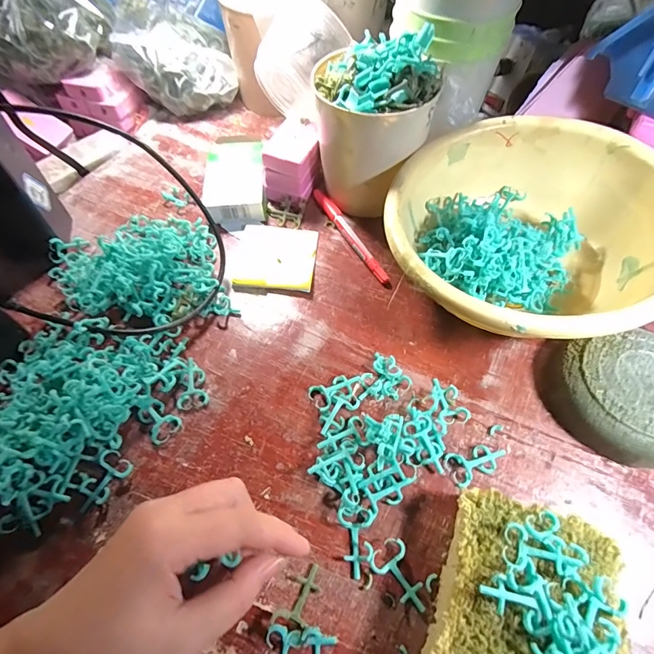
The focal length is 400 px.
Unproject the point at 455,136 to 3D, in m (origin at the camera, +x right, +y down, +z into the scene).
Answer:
(0.119, -0.176, 0.368)

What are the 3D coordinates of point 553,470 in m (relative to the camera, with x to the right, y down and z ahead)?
(0.164, 0.104, 0.289)

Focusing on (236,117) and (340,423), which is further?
(236,117)

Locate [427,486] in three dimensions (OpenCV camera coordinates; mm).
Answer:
(71, 113, 282)

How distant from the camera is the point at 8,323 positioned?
12.42 inches

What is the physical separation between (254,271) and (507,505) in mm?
278

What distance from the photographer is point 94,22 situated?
45.6 centimetres

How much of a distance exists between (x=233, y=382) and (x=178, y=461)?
7.1 centimetres

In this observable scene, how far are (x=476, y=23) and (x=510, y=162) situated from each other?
0.405ft

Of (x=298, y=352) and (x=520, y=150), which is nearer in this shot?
(x=298, y=352)

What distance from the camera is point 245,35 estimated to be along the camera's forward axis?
1.451ft

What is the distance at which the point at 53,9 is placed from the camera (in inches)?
16.84

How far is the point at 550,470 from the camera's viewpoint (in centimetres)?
28.9

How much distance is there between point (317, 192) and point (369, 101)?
0.127 metres

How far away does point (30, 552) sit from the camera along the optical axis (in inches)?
10.13

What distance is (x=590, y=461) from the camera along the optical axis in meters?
0.293

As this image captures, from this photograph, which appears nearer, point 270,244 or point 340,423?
point 340,423

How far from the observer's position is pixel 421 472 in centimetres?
28.8

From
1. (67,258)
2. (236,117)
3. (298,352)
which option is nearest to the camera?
(298,352)

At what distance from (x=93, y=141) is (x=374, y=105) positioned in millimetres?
362

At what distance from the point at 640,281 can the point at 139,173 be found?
51.0 cm

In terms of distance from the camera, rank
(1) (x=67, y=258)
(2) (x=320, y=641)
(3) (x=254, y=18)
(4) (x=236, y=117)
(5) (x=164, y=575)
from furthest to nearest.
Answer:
1. (4) (x=236, y=117)
2. (3) (x=254, y=18)
3. (1) (x=67, y=258)
4. (2) (x=320, y=641)
5. (5) (x=164, y=575)

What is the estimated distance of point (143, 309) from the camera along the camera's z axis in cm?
34.0
